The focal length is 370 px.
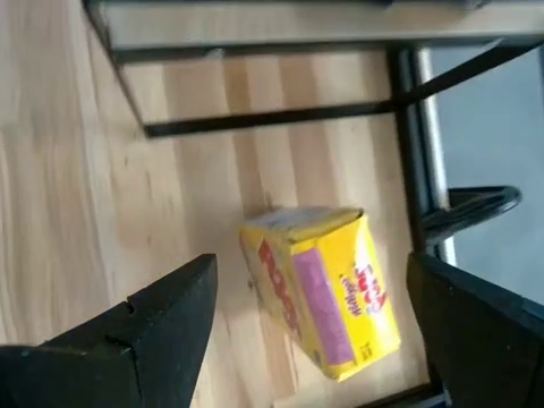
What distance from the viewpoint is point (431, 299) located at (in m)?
0.089

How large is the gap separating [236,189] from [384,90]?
0.507 feet

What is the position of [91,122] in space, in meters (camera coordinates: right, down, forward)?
(-0.124, -0.056, 0.255)

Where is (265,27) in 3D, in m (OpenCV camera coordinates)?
(-0.002, -0.064, 0.133)

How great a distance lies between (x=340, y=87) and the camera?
30.2cm

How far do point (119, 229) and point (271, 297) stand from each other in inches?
4.59

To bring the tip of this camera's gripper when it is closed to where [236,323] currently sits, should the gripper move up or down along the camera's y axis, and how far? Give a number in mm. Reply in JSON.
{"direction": "down", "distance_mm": 72}

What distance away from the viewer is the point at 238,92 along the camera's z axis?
0.920ft

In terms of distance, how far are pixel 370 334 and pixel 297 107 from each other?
187 millimetres

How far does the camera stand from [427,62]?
300 mm

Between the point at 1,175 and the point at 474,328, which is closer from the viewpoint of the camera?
the point at 474,328

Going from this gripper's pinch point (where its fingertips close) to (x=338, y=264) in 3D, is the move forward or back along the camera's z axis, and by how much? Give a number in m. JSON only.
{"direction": "forward", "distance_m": 0.055}

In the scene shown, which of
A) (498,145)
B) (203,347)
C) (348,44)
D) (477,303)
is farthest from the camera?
(498,145)

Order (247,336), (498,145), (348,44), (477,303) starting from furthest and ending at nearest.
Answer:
(498,145) → (247,336) → (348,44) → (477,303)

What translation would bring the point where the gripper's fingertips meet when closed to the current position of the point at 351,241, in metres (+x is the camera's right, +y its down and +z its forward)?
(0.023, -0.001, 0.057)

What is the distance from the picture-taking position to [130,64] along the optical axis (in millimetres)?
132

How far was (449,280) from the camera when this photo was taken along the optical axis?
0.083 m

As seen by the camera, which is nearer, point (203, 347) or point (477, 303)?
point (477, 303)

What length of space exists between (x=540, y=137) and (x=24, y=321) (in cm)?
176.6

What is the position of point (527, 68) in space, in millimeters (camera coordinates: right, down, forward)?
(1027, -545, 1438)

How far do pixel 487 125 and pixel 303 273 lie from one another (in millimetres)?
1502

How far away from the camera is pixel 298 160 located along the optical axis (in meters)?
0.292

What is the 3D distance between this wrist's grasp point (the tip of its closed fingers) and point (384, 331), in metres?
0.084

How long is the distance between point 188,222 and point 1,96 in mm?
145

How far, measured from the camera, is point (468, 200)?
1.025ft

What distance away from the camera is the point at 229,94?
27.9 cm
